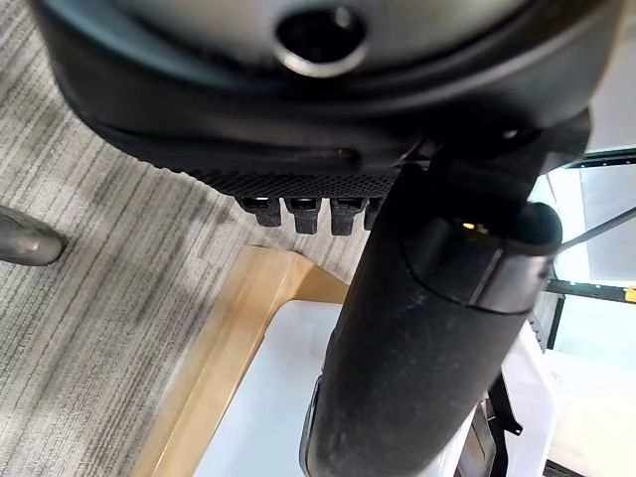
Relative to the camera, the spot at pixel [547, 147] sits at a depth of 5.6 centimetres.
The scene depth at the spot at pixel [336, 404] is 7.6 centimetres.
The distance separating the spot at pixel [14, 98] and the spot at pixel [387, 353] is roughly 53.9 centimetres.
